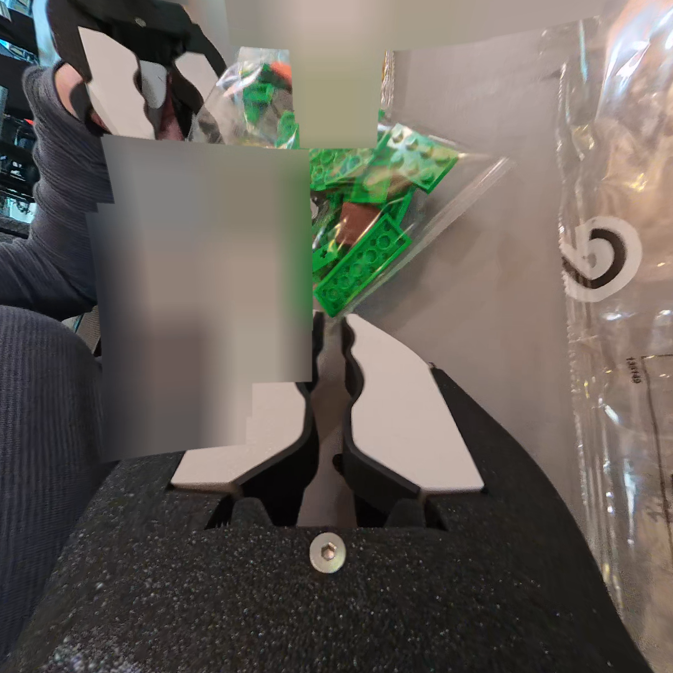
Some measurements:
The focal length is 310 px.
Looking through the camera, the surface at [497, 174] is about 4.9 in away.
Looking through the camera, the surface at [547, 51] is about 4.7 in away.
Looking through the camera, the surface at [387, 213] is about 5.2 in away.
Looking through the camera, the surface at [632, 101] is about 4.1 in away.
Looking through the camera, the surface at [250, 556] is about 1.9 in away.
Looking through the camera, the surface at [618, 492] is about 3.6 in away.
